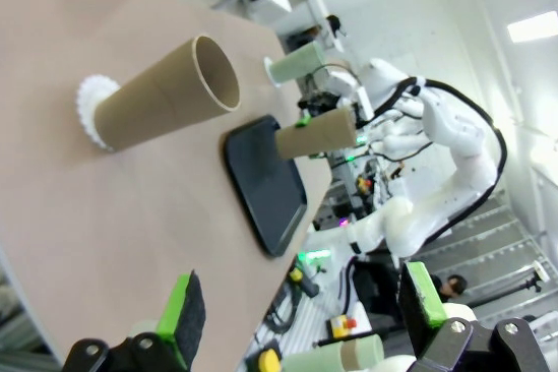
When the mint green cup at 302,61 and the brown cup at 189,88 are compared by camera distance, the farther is the mint green cup.
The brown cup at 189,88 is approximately 7.1 cm in width.
